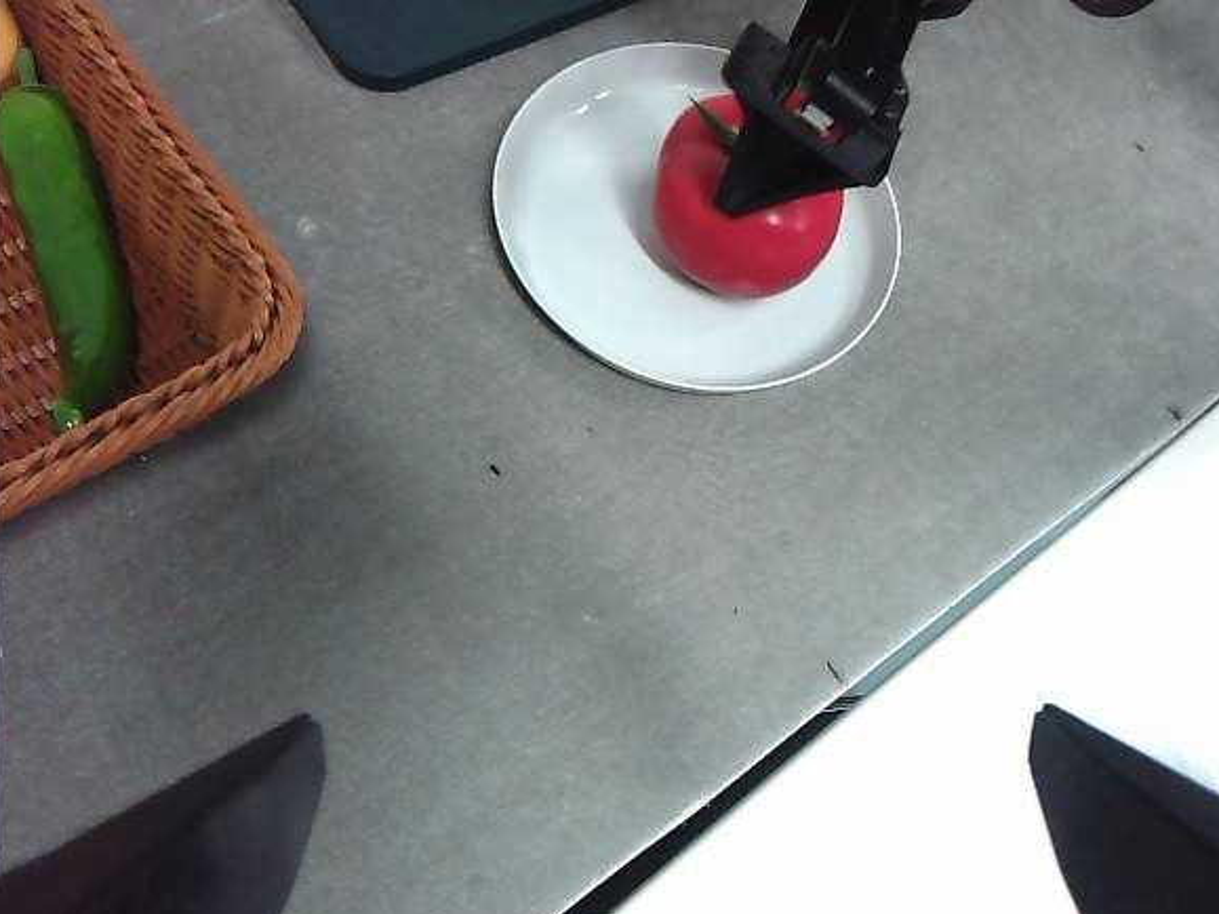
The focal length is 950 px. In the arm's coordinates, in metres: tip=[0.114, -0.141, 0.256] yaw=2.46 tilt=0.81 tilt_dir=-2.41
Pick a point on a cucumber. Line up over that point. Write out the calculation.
Cucumber: pixel (66, 222)
Going straight down, the gripper lands at: (576, 874)
Error right in the image ≈ -0.198 m
Error up in the image ≈ 0.219 m
Image right, in the arm's axes = (cos(yaw), sin(yaw)) = (cos(2.46), sin(2.46)) = (-0.777, 0.630)
Image up, in the arm's axes = (-sin(yaw), cos(yaw)) = (-0.630, -0.777)
Move = error right * image right + error up * image up = -0.198 * (-0.777, 0.630) + 0.219 * (-0.630, -0.777) = (0.016, -0.295) m
Goal = tip + move = (0.114, -0.141) + (0.016, -0.295) = (0.130, -0.436) m
Length of the move = sqrt(0.016^2 + (-0.295)^2) = 0.295 m
Lined up already (within 0.02 m)? 0.295 >= 0.02, so no
